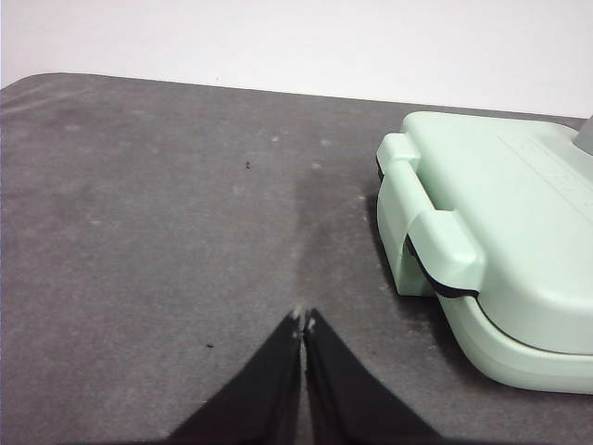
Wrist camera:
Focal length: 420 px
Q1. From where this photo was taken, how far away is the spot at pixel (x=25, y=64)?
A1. approximately 65.4 cm

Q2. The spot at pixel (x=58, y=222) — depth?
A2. approximately 34.0 cm

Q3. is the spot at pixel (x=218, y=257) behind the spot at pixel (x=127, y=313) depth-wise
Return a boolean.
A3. true

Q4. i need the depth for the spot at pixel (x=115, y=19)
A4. approximately 62.5 cm

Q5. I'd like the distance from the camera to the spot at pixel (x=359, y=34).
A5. approximately 65.4 cm

